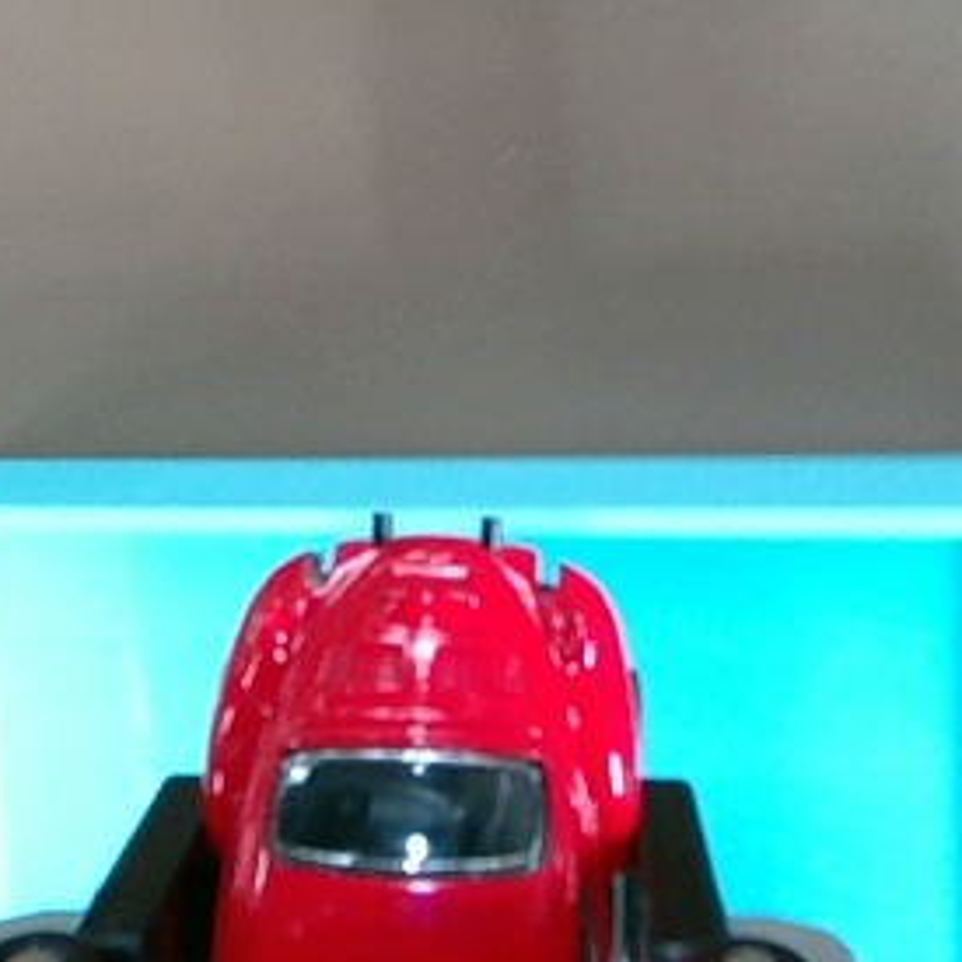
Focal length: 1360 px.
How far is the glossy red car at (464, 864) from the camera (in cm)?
13.6
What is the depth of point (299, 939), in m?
0.125
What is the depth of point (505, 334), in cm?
31.8
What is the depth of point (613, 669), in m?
0.149
